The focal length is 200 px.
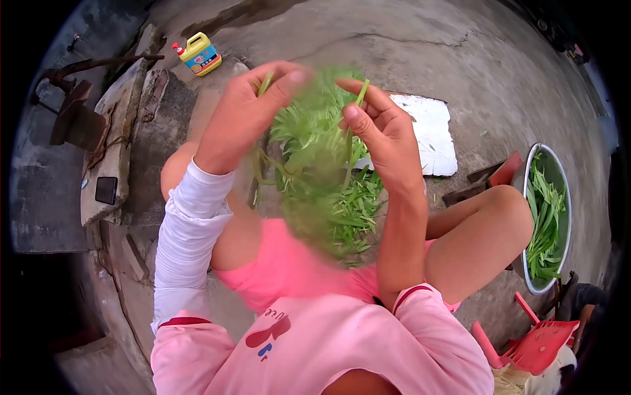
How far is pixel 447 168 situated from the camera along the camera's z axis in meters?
0.616

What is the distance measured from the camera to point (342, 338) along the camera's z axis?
198 mm

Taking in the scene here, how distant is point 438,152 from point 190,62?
1.050 meters

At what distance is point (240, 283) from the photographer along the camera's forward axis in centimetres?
29.9

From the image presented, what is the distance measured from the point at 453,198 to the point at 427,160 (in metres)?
0.166

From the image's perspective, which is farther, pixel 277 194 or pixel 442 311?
pixel 277 194

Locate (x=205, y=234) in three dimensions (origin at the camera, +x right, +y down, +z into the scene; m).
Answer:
(-0.122, 0.039, 0.193)

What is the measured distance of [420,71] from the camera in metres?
0.671

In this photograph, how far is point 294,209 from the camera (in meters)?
0.674

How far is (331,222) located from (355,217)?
80mm

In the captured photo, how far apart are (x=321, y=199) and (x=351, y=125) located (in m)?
0.475

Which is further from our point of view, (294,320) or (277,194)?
(277,194)

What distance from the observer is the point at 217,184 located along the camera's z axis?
0.585 feet

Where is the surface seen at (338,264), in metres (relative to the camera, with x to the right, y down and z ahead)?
(0.073, 0.218, 0.644)

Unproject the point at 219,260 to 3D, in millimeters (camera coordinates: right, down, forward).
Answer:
(-157, 99, 289)

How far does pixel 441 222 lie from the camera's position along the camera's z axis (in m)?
0.330

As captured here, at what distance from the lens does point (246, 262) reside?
30.1 centimetres

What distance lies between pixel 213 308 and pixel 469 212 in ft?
2.721

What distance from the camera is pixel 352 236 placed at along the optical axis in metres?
0.628

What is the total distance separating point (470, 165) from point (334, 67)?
2.147 ft
